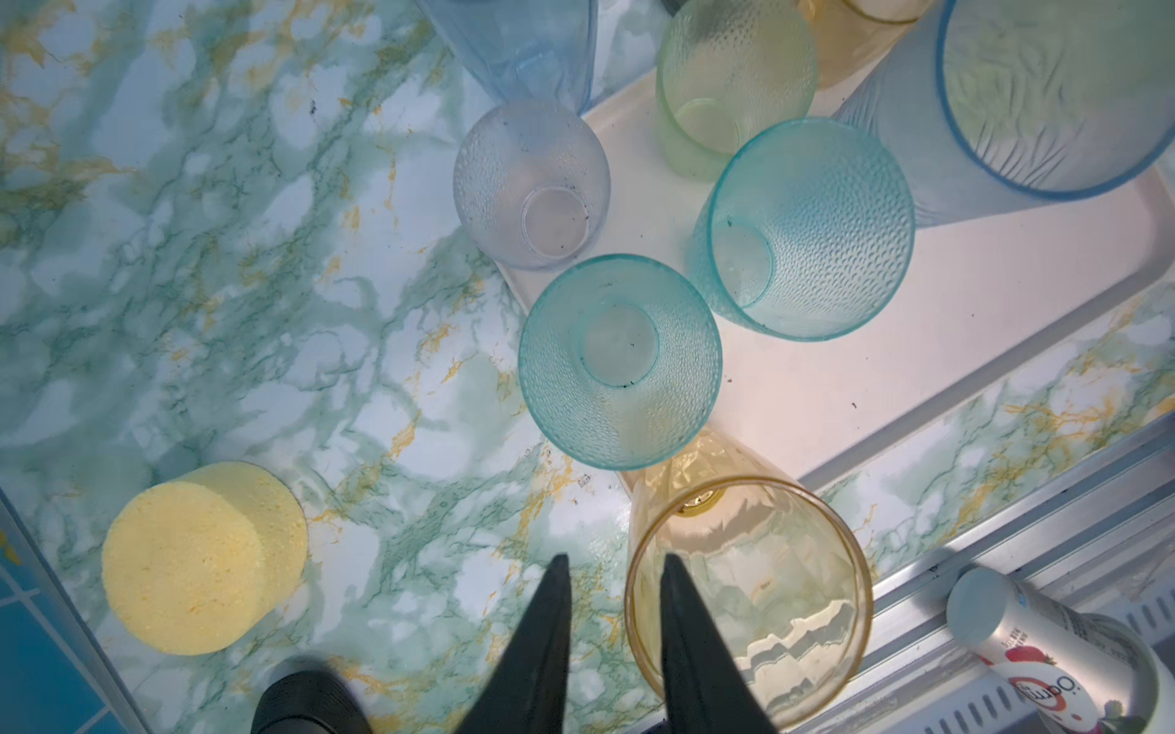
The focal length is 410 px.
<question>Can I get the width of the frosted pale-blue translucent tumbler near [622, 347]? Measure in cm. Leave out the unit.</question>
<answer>7.9</answer>
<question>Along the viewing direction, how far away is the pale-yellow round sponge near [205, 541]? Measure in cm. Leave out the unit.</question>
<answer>25.0</answer>
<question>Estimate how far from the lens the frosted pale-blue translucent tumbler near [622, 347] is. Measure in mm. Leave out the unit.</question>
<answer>160</answer>
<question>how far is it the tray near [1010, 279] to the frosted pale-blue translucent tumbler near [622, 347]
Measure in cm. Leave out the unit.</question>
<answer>28.0</answer>
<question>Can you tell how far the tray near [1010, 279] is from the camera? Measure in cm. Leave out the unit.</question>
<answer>26.8</answer>
